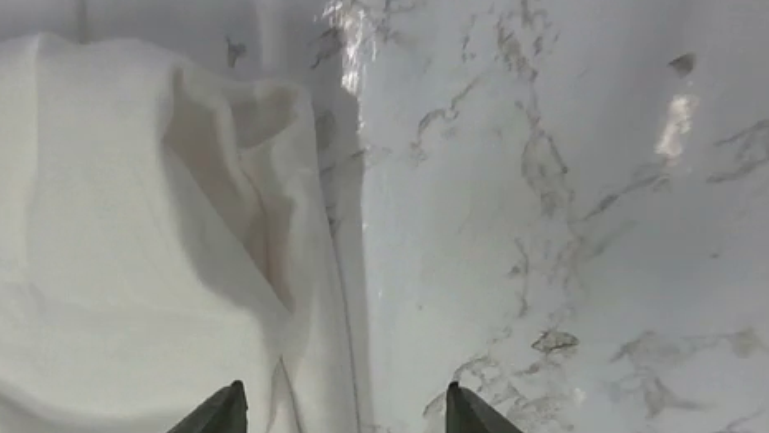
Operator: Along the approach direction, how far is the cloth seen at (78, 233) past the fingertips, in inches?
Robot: The fingertips would draw even with the cloth seen at (78, 233) after a forward move of 2.3 inches.
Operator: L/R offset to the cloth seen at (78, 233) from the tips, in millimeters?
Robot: Lining my fingers up with the cloth seen at (78, 233) takes a sideways move of 77 millimeters to the left.
